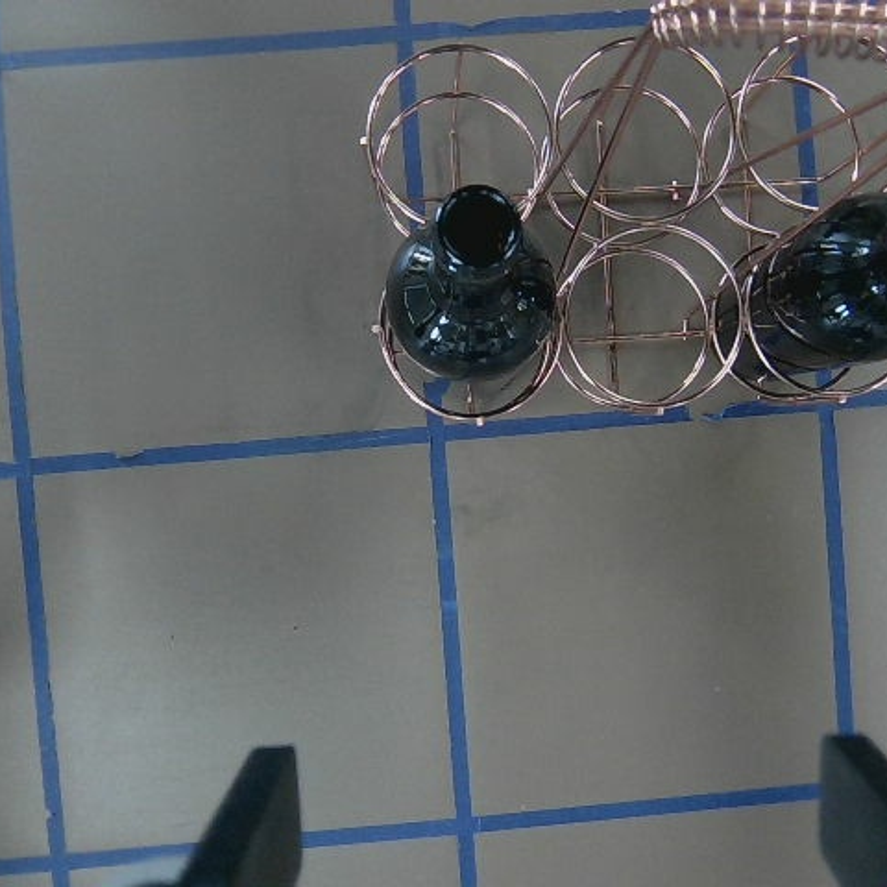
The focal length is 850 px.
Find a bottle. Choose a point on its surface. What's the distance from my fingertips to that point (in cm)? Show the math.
Where the fingertips would meet: pixel (554, 759), depth ≈ 16.0 cm
Bottle: pixel (472, 285), depth ≈ 28.0 cm
Ahead = object depth - fingertip depth = 28.0 - 16.0 = 12.0 cm
Right of the fingertips ≈ -1.9 cm
Down from the fingertips ≈ -11.0 cm
Distance = √(ahead² + right² + down²) = √(12.0² + (-1.9)² + (-11.0)²) = 16.4 cm
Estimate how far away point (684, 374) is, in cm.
51.7
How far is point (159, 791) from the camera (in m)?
0.51
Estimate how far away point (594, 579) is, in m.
0.52
